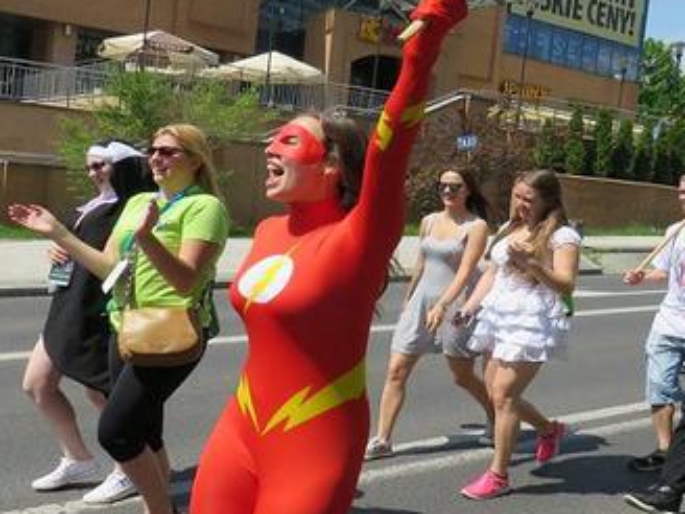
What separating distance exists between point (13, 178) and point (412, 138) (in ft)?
58.0

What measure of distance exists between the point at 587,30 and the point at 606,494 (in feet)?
164

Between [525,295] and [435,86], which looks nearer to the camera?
[525,295]

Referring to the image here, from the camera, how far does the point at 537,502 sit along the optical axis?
538cm

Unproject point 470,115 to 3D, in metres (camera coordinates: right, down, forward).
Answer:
(3.48, -3.84, 26.93)

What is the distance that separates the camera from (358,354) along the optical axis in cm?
277

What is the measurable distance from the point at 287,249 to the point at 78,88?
21009 millimetres

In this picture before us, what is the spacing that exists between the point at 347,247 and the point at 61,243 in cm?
169

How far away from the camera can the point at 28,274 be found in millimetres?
13237

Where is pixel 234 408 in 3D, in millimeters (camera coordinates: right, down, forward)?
(-312, 438, 2854)

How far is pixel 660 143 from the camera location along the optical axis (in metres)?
31.7

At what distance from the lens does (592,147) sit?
30.0m

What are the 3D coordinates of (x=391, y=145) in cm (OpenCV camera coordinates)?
(12, -28, 252)

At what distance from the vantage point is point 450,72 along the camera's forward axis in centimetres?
4294

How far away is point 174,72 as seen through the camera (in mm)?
21395

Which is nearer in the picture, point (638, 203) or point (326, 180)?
point (326, 180)

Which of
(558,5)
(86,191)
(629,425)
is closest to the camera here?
(629,425)

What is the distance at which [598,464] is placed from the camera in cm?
621

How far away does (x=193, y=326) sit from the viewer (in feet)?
13.3

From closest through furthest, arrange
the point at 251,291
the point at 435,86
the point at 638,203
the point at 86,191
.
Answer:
the point at 251,291 < the point at 86,191 < the point at 638,203 < the point at 435,86

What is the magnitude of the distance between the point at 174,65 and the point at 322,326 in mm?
23399

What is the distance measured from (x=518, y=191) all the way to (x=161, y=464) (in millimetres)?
2564

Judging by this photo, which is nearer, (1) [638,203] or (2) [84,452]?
(2) [84,452]
